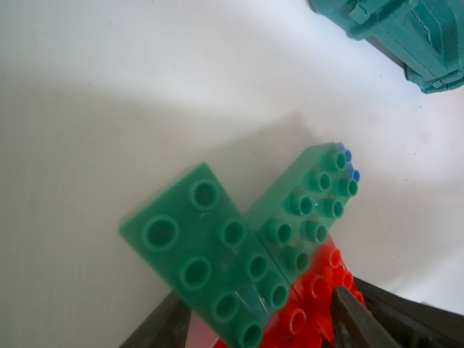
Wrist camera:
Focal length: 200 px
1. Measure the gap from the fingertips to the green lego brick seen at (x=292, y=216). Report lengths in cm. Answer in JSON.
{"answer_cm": 3.8}
